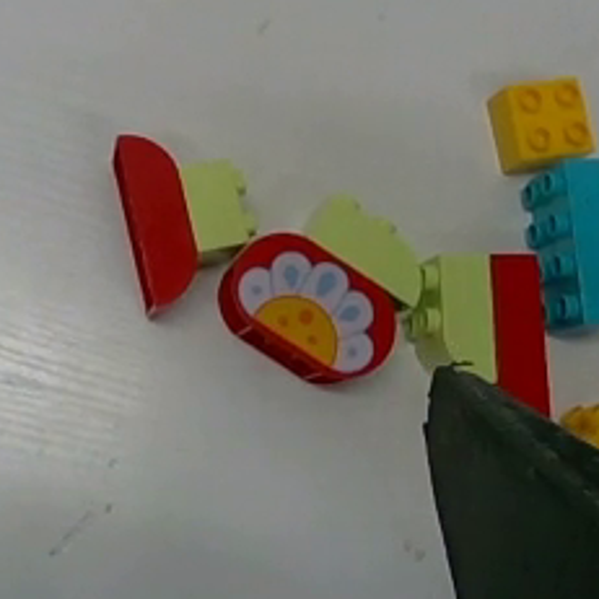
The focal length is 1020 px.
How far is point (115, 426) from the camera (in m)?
0.374
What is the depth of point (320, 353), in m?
0.357
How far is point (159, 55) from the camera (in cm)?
40.0
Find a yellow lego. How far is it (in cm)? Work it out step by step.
Position in the image: (540, 120)
Endpoints: (493, 134), (586, 114)
Span in the image = √((586 - 493)² + (134 - 114)²) = 95 px
Real span ≈ 3.6 cm
Depth = focal length × real span / span in the image = 1020 × 3.6 / 95 = 38.7 cm
